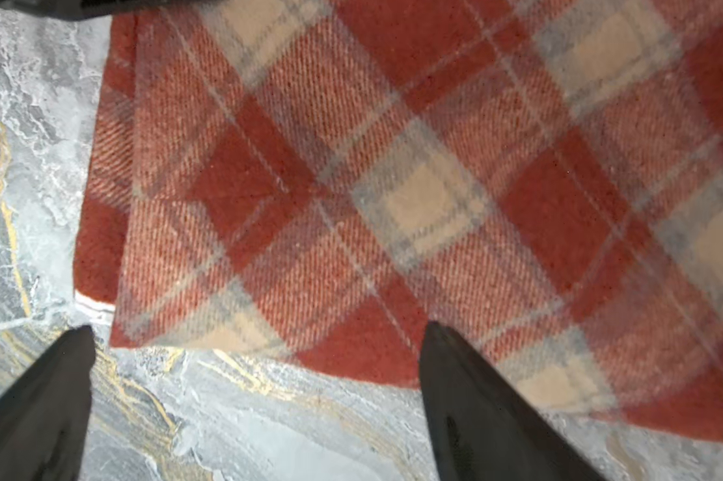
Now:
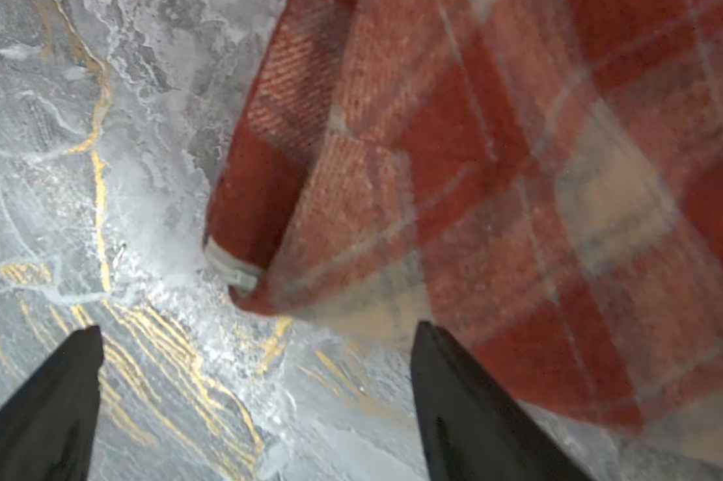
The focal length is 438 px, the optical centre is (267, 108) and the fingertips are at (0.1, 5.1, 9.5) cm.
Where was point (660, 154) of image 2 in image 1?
[482, 156]
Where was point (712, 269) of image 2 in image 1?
[521, 256]
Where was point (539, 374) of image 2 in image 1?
[376, 357]
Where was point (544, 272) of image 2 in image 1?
[360, 272]
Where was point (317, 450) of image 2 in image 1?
[222, 428]
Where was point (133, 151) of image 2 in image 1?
[35, 197]
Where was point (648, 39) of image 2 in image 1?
[449, 59]
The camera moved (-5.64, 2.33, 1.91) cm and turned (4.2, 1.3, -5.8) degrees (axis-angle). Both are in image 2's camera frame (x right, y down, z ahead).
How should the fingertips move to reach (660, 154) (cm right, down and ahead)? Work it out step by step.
Same point in image 1: (482, 156)
Lens distortion: small
With the camera's turn undone = (482, 156) rotated by (-4.2, -1.3, 5.8) degrees = (465, 209)
Shift in x = 465 - 660 = -195 px
Pixels from centre = 465 - 267 = 198 px
Depth = (focal length · move right - pixels from centre · move ahead) / shift = (438 · (-5.64) - 198 · 1.91) / (-195) = (-2470.32 - 378.18) / (-195) = -2848.5 / (-195) = 14.6 cm
Right of the camera ≈ 13.2 cm
Down from the camera ≈ 1.4 cm
Offset = (right, down, depth) - fingertips = (13.2, 1.4, 14.6) - (0.1, 5.1, 9.5) = (13.1, -3.7, 5.1) cm
Would the fingertips close on that exact spot? no
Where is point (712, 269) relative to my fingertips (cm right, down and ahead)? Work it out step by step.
Same point in image 1: (521, 256)
Lens distortion: small
With the camera's turn undone = (521, 256) rotated by (-4.2, -1.3, 5.8) degrees = (497, 316)
Shift in x = 497 - 712 = -215 px
Pixels from centre = 497 - 267 = 230 px
Depth = (focal length · move right - pixels from centre · move ahead) / shift = (438 · (-5.64) - 230 · 1.91) / (-215) = (-2470.32 - 439.3) / (-215) = -2909.62 / (-215) = 13.5 cm
Right of the camera ≈ 13.8 cm
Down from the camera ≈ 4.7 cm
Offset = (right, down, depth) - fingertips = (13.8, 4.7, 13.5) - (0.1, 5.1, 9.5) = (13.7, -0.4, 4.0) cm
Would the fingertips close on that exact spot? no
